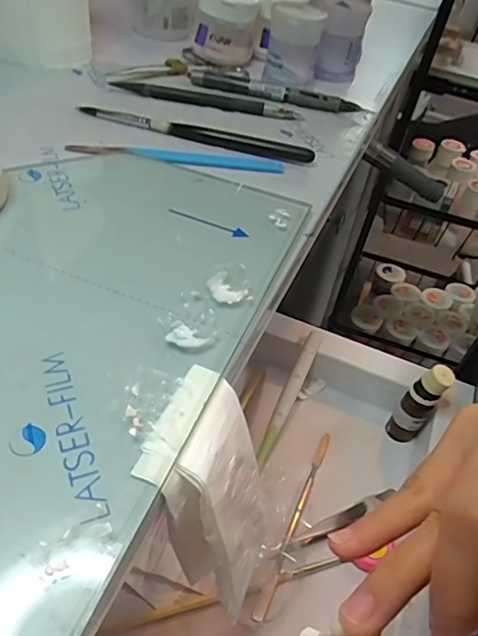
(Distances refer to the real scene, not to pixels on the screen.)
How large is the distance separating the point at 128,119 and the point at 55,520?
0.293 meters

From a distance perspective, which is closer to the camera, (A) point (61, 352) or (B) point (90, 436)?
(B) point (90, 436)

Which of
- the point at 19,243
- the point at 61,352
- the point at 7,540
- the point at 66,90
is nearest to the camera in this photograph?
the point at 7,540

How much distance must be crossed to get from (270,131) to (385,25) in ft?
1.571

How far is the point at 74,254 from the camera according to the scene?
0.865 feet

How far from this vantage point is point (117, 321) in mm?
233

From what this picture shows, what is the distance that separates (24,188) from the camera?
11.86 inches

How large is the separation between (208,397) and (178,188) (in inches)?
6.20

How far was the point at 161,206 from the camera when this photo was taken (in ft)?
0.997

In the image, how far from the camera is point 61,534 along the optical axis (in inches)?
6.26

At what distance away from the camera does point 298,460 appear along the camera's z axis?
390mm

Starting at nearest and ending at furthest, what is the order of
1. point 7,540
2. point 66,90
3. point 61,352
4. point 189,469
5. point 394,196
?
point 7,540
point 189,469
point 61,352
point 66,90
point 394,196

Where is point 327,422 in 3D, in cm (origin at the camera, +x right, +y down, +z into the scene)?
(7.4, 9.0, 42.9)

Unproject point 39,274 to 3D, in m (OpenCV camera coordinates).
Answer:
(-0.096, -0.019, 0.250)

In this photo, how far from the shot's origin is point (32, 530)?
15.9 cm

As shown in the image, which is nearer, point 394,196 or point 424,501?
point 424,501

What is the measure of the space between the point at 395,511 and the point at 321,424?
254 mm

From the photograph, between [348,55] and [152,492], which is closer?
[152,492]

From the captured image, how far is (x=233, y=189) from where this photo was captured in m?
0.325

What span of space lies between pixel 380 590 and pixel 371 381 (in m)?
0.291

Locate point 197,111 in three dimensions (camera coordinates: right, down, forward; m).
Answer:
(-0.032, -0.151, 0.415)

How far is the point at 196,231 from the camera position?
291mm

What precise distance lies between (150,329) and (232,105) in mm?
248
